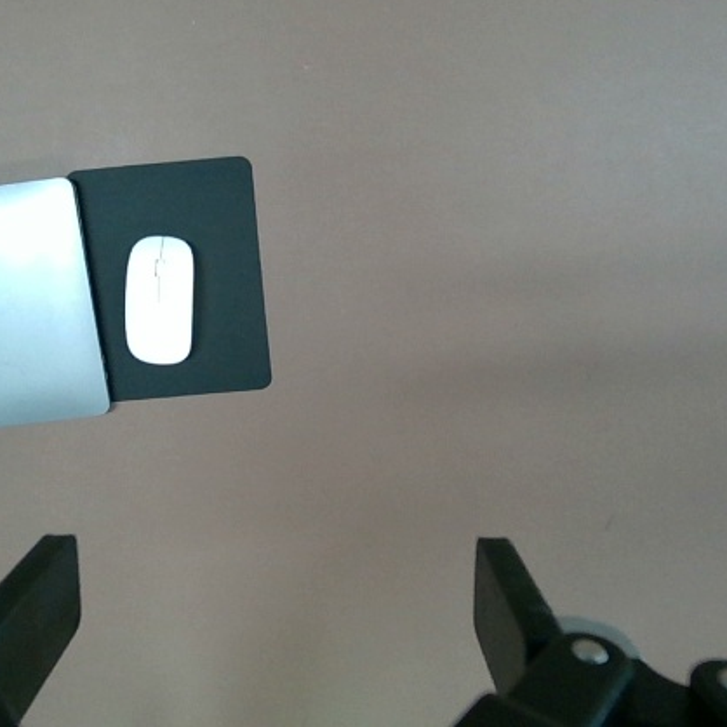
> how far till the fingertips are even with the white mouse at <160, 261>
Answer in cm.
Estimated 42.3 centimeters.
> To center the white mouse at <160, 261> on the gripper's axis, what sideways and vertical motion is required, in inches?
Shift 5.0 inches left and 2.9 inches up.
